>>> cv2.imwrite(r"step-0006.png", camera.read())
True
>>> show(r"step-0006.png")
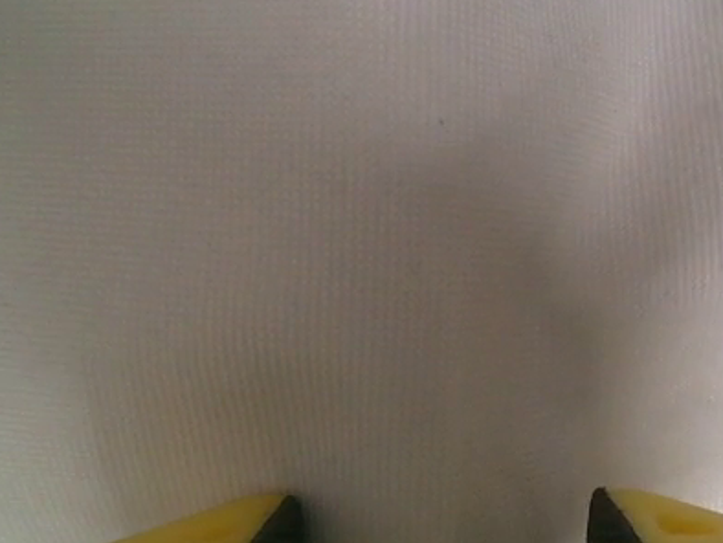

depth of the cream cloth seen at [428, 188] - 9 centimetres
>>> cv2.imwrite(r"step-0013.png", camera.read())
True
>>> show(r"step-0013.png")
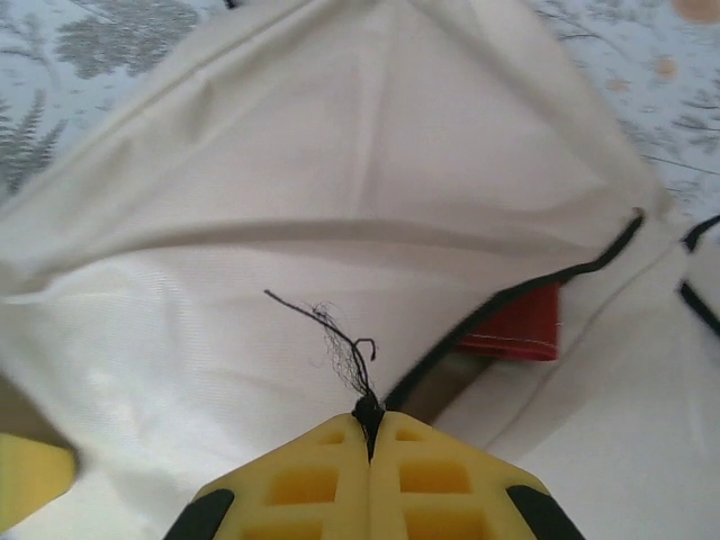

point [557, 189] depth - 27 centimetres
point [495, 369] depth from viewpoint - 24 centimetres
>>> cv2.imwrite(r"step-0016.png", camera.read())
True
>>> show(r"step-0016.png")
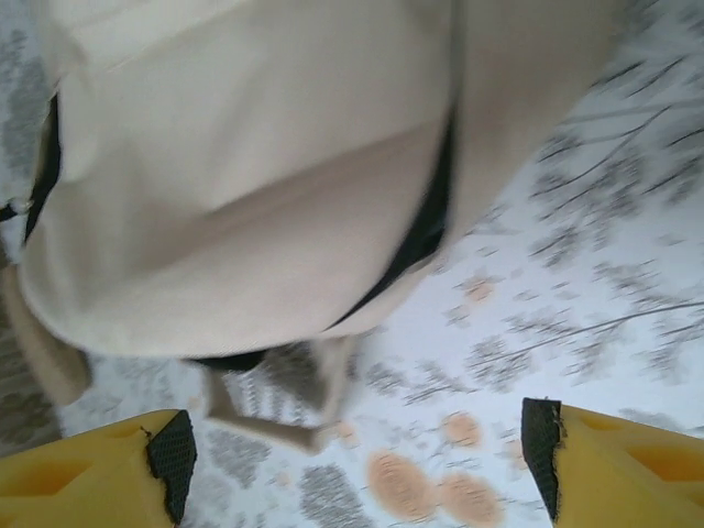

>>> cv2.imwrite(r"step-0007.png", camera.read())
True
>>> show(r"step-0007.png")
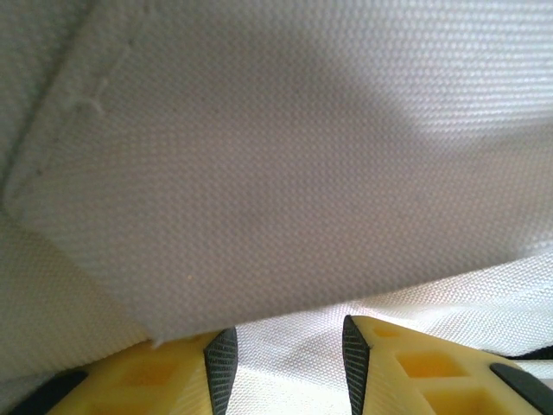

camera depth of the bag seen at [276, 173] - 7 centimetres
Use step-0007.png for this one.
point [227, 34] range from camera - 6 centimetres
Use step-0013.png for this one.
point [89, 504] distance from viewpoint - 20 centimetres
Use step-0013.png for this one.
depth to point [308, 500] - 7 centimetres
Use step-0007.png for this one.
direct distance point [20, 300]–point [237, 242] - 4 centimetres
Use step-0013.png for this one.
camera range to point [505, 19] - 28 centimetres
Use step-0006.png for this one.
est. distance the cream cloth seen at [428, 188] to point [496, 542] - 5 centimetres
